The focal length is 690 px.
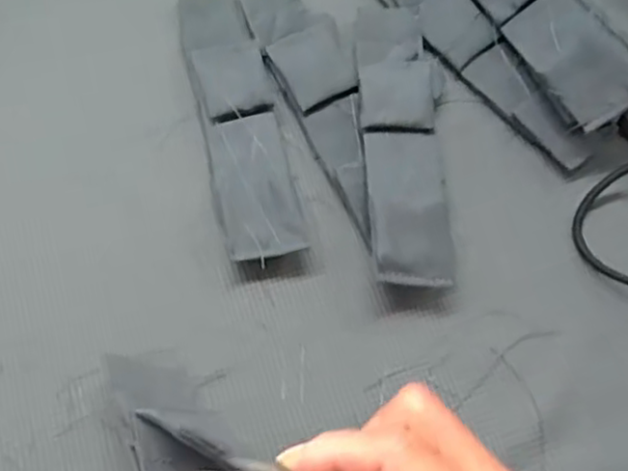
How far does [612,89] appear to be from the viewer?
43.9 centimetres

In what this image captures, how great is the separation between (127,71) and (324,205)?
0.524 feet

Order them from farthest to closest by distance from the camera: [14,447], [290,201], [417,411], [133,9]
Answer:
[133,9], [290,201], [14,447], [417,411]

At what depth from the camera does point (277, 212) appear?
40.1 cm

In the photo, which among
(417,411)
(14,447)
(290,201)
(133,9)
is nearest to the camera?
(417,411)

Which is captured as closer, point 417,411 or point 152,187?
point 417,411

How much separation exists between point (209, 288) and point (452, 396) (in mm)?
147

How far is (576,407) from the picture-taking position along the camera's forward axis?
417mm

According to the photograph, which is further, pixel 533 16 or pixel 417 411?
pixel 533 16

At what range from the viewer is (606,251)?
45.2 cm

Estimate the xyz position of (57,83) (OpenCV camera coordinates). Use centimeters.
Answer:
(-17.1, -10.1, 43.4)

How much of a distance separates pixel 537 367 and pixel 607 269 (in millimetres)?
78

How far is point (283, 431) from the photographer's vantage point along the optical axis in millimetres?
376

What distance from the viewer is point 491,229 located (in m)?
0.439

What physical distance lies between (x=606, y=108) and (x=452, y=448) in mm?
278

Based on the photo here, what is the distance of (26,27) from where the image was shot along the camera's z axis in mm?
443

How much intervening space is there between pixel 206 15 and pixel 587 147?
10.28 inches

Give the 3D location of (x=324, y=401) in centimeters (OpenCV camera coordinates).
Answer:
(0.4, 8.9, 38.8)

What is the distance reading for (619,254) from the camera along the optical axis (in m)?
0.452

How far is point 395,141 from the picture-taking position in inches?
17.06

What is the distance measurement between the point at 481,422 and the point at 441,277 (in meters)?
0.080

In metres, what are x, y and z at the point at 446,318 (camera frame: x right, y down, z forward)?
(0.074, 0.046, 0.418)
